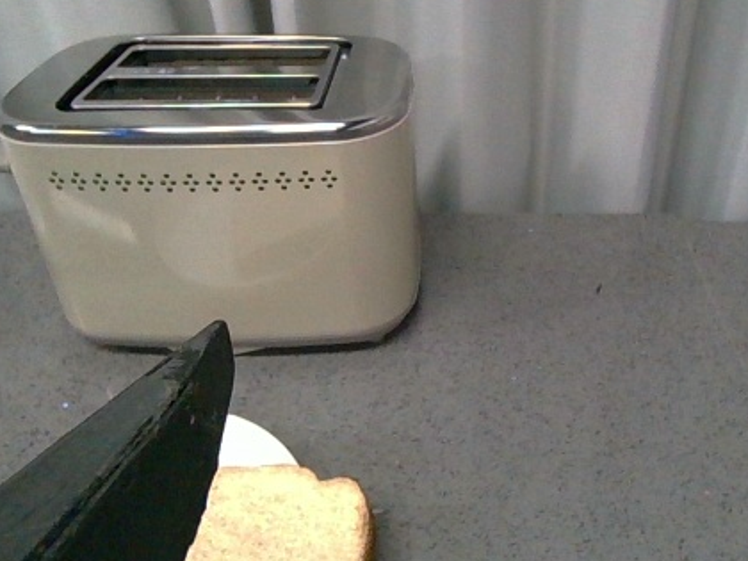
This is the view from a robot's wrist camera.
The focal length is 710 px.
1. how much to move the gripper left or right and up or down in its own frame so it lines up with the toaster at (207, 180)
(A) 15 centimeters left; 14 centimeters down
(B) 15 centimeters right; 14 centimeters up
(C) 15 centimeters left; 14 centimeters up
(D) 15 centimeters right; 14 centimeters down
(A) 15 centimeters left; 14 centimeters down
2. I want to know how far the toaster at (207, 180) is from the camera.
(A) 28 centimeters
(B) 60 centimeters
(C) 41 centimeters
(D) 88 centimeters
(C) 41 centimeters
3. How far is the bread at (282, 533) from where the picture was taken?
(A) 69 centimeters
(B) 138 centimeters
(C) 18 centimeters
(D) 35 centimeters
(D) 35 centimeters
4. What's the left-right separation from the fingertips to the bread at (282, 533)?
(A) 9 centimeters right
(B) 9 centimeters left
(B) 9 centimeters left
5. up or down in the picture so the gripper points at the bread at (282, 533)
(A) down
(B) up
(A) down
